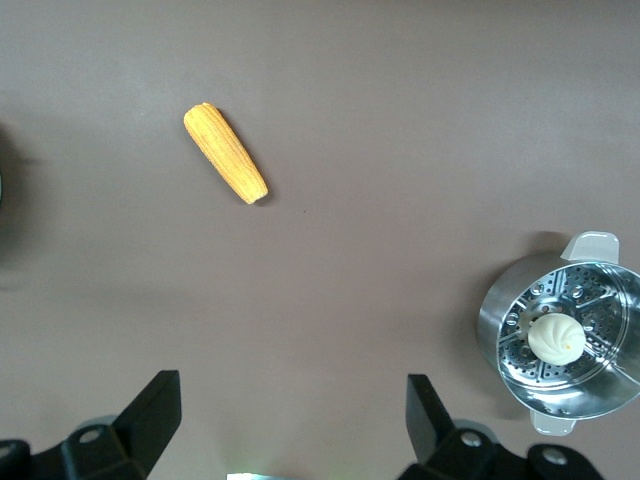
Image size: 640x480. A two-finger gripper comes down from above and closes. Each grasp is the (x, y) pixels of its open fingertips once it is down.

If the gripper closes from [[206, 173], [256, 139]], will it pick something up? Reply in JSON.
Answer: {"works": true}

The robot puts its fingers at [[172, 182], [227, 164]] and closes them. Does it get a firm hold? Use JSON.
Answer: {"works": false, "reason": "finger_hits_object"}

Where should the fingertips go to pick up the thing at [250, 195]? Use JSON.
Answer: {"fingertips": [[211, 168], [249, 140]]}

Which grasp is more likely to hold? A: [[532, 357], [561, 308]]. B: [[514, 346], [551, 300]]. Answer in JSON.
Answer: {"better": "A", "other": "slips"}

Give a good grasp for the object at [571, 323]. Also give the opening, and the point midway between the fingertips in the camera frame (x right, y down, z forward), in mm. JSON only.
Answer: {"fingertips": [[533, 357], [574, 314]], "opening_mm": 90, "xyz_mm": [356, 146, 590]}

